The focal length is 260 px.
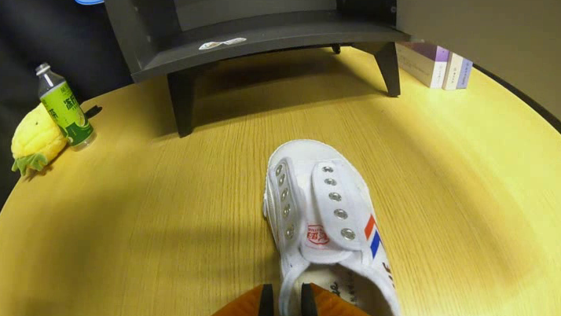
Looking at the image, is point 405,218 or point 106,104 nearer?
point 405,218

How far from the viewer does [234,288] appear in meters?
0.174

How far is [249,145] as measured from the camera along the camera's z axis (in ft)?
0.979

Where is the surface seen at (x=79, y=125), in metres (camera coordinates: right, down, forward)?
(-0.350, -0.076, 0.347)

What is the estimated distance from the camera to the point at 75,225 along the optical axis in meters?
0.233

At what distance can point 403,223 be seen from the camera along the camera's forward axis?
20.0cm

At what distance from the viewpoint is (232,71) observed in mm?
478

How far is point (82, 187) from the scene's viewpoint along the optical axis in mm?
285

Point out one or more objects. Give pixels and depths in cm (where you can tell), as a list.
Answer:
- yellow pineapple toy (37, 141)
- yellow wooden table (153, 233): 21.9 cm
- white canvas shoe (326, 218)
- green-labelled bottle (64, 106)
- dark grey shoe cabinet (247, 36): 27.3 cm

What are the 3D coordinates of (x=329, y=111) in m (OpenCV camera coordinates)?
(0.065, -0.073, 0.337)

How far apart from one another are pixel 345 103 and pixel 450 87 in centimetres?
21.8

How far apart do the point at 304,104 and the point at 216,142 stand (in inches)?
5.35

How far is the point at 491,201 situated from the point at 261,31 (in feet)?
1.138

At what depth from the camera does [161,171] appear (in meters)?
0.284

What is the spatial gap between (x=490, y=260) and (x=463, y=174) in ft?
0.378

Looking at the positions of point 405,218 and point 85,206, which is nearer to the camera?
point 405,218

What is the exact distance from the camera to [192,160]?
0.292m
